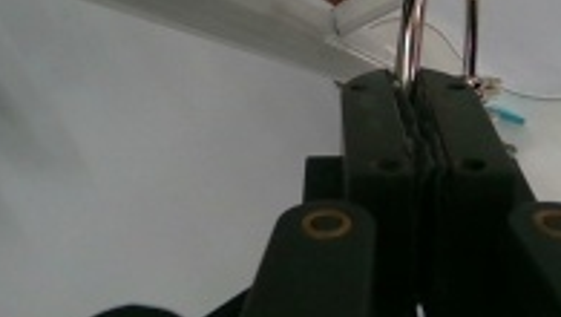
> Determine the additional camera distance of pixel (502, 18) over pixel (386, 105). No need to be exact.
approx. 0.17 meters
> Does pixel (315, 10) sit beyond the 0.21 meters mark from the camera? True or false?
false
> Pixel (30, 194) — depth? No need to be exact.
approx. 0.38 meters
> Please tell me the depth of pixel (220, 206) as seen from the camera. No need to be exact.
approx. 0.33 meters
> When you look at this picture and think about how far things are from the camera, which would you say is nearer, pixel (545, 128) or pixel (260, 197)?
pixel (545, 128)
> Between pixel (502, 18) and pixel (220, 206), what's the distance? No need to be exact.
approx. 0.17 meters
